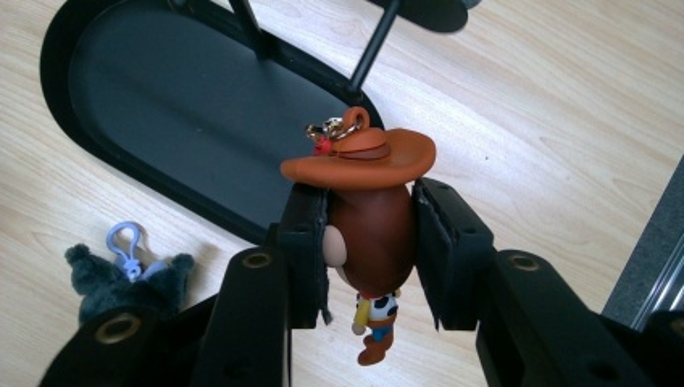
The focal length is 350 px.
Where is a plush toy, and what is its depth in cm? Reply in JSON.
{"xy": [115, 284], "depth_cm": 27.2}
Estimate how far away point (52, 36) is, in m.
0.280
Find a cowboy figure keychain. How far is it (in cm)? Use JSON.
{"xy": [363, 163], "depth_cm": 9.0}
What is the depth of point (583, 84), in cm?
31.5
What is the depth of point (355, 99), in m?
0.306
